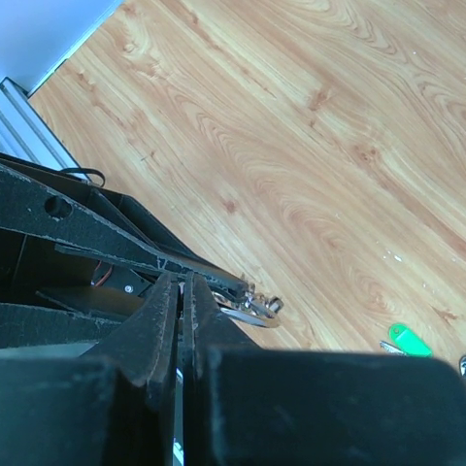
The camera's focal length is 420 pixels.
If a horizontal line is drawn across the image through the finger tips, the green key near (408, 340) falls below it.
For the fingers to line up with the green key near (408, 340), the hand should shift 250 millimetres to the right.
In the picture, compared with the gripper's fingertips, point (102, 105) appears higher.
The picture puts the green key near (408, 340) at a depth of 442 millimetres.
